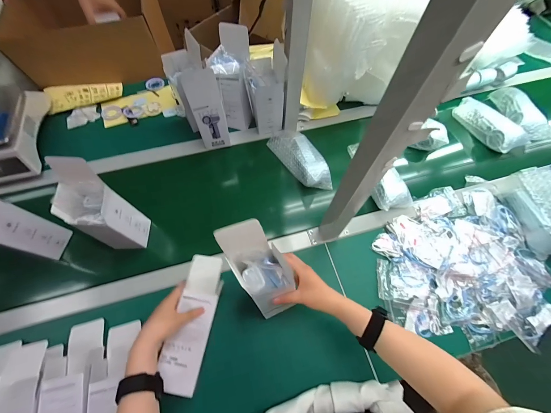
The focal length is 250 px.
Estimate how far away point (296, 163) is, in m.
0.637
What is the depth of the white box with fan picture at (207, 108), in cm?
61.7
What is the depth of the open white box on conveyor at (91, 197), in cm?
50.3
